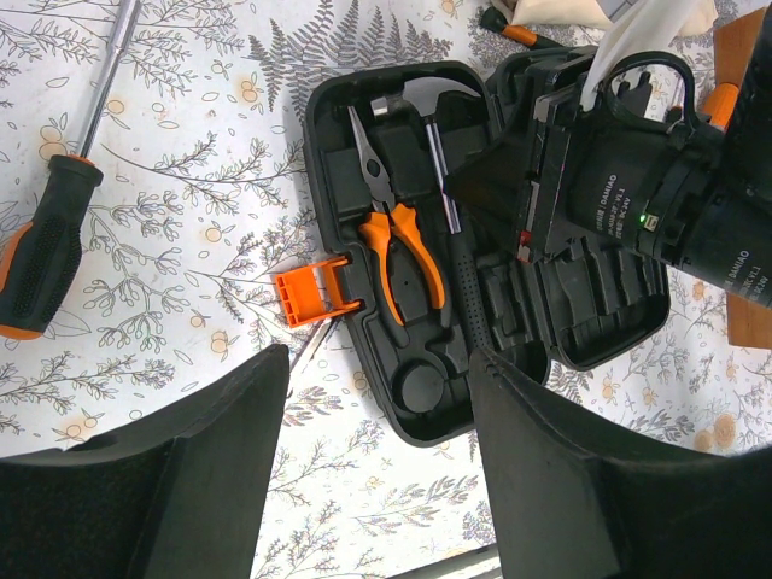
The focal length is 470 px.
Pulling the case located at (580, 308) to centre it in the picture: is the trailing edge its left or right side? right
After rotating the image 180 degrees, is the black-and-orange screwdriver located at (41, 259) on the left or right of the orange latch located at (304, 306)? right
To drag the black-and-orange screwdriver located at (41, 259) away from the pliers located at (392, 216), should I pull it leftward in the picture? yes
Suppose I mirror this picture across its vertical axis. Would the case located at (580, 308) then appear on the left or right? left
For the orange latch located at (304, 306) to stay on its side of the gripper but get farther away, must it move right or left in the camera's view? left
